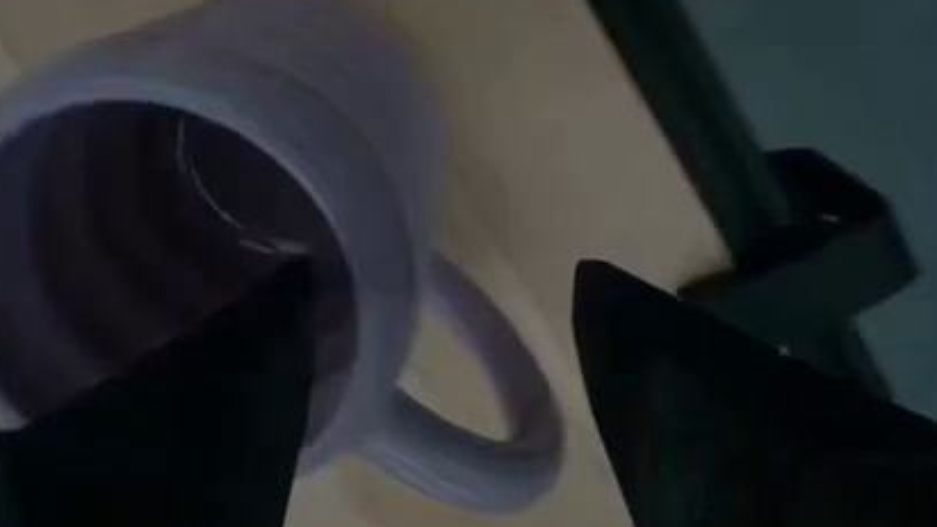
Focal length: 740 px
**Viewing this photo the right way up, on which side of the mug seen at 215,149 does the handle seen at 473,471 appear: left or right?
[A] left [B] right**
B

**After a left-right flip of the picture, where would the mug seen at 215,149 sit relative to the handle seen at 473,471: right or left?
[A] right [B] left**
A

**If a lamp at the camera lit two equally pale objects, which would get more light, the mug seen at 215,149 or the handle seen at 473,471?
[A] the mug [B] the handle**
B

